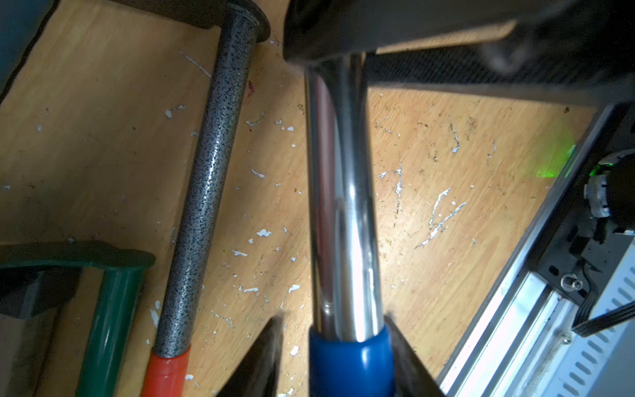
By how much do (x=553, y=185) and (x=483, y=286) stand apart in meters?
0.111

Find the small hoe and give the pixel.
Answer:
(340, 206)

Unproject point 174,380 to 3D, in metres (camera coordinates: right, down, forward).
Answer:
(-0.103, 0.118, 0.155)

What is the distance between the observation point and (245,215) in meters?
0.180

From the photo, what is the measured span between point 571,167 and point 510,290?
0.123 meters

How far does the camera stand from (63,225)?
0.548 feet

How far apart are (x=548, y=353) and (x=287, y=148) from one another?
0.296m

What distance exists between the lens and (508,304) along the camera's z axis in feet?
0.674

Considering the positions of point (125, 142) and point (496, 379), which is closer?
point (125, 142)

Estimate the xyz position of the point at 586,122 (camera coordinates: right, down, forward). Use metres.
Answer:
(0.248, -0.069, 0.209)

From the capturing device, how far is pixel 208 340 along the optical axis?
18.0 centimetres

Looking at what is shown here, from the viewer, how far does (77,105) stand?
16.5cm

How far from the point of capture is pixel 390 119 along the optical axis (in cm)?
18.9

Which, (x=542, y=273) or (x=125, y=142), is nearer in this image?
(x=125, y=142)

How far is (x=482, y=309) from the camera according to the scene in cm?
20.4

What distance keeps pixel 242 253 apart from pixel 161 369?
87 mm

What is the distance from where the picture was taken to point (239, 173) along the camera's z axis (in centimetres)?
17.8

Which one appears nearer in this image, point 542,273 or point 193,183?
point 193,183
